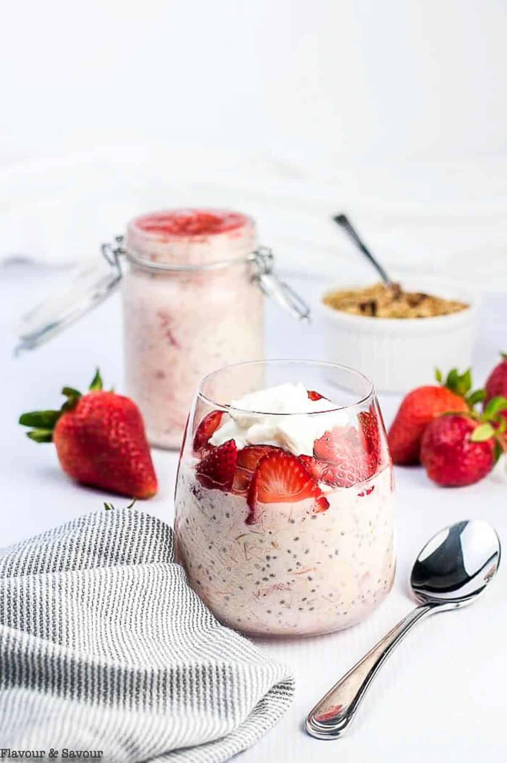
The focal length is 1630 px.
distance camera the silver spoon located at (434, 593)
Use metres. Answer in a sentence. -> In this image, the depth of the silver spoon located at (434, 593) is roughly 0.660 metres.
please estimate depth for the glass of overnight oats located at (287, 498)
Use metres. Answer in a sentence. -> The distance between the lens and the glass of overnight oats located at (287, 498) is 0.609 metres.
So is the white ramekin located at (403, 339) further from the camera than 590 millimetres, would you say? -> Yep
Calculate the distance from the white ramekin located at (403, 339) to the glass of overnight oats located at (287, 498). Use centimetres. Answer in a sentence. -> The glass of overnight oats located at (287, 498) lies at a distance from the white ramekin located at (403, 339) of about 27.6 centimetres.
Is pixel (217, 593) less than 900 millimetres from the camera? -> Yep
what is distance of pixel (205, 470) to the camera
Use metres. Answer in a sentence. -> Looking through the camera, pixel (205, 470) is about 0.624 metres away.
